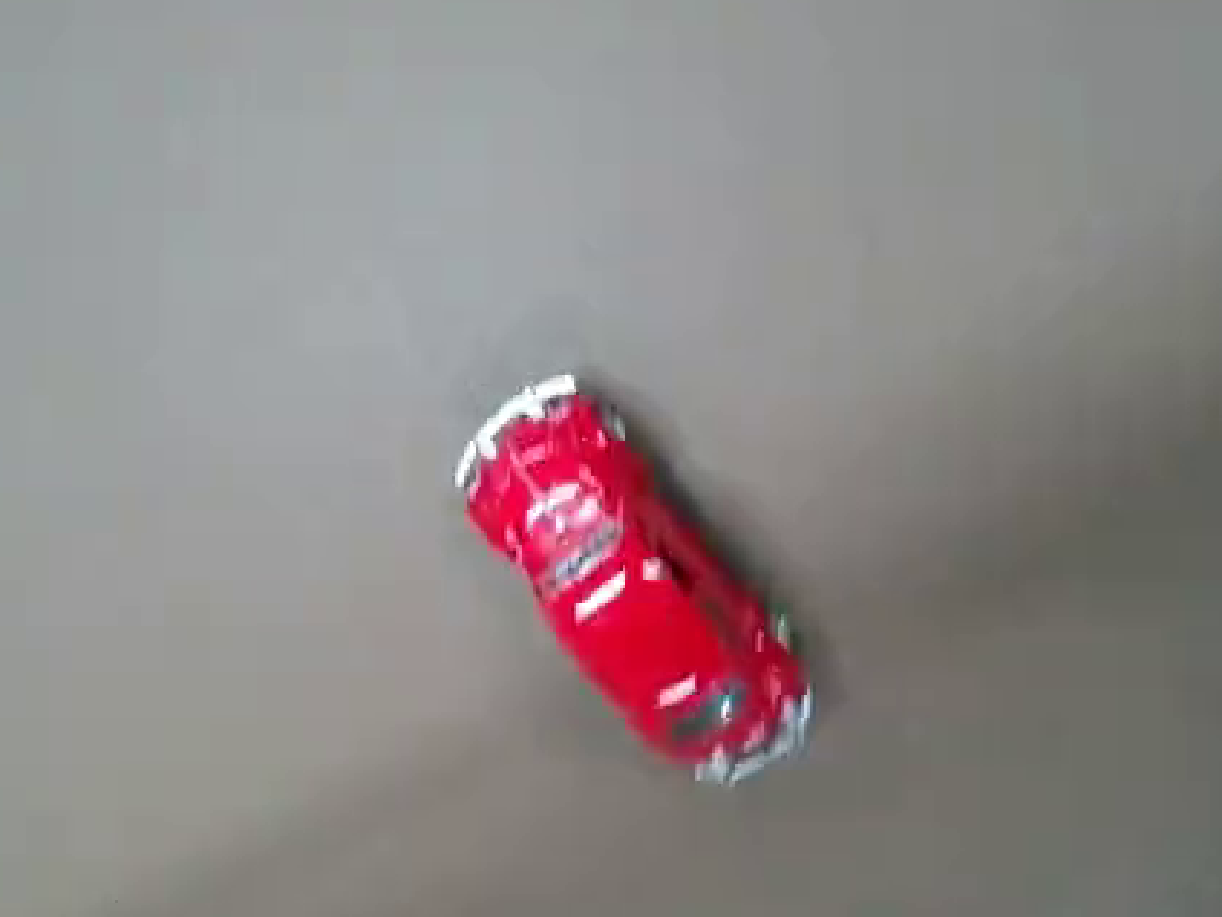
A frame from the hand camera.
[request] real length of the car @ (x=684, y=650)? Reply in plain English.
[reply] I'd say 12 cm.
